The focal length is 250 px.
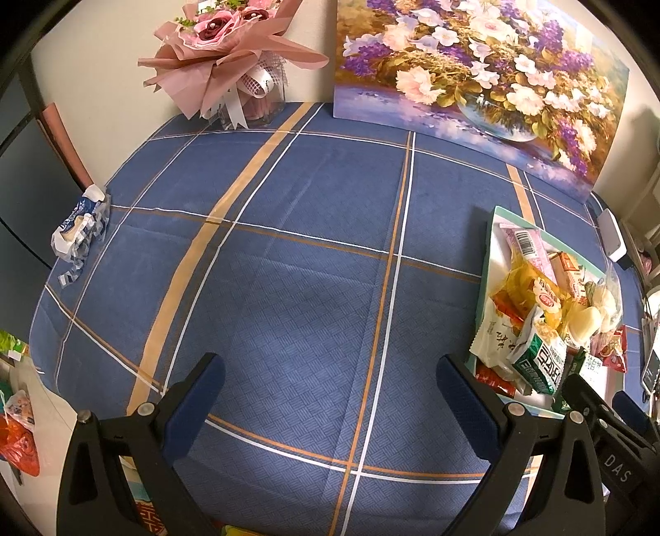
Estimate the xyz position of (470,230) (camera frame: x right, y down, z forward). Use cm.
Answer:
(18.0, -6.6, 28.0)

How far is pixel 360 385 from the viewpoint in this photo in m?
0.205

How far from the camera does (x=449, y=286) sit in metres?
0.246

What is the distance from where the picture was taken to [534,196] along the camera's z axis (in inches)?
12.54

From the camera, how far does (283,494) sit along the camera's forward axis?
158 mm

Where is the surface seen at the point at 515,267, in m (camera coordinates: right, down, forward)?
(0.190, -0.016, 0.206)

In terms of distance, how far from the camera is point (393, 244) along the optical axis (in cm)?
27.1

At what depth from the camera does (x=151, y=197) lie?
33.3 cm

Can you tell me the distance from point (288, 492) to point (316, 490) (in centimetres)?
2.5

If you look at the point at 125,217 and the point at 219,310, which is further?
the point at 125,217

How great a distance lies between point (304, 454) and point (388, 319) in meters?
0.144

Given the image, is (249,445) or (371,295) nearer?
(249,445)

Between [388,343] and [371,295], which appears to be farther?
[371,295]

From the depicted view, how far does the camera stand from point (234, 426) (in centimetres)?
18.7

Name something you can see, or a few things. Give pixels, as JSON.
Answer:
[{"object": "tray", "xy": [493, 231]}, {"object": "crumpled blue-white wrapper", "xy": [81, 227]}, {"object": "glass vase", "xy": [269, 105]}]

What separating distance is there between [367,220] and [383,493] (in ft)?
0.932

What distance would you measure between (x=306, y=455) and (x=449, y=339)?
0.167 meters

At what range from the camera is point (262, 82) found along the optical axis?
0.283m
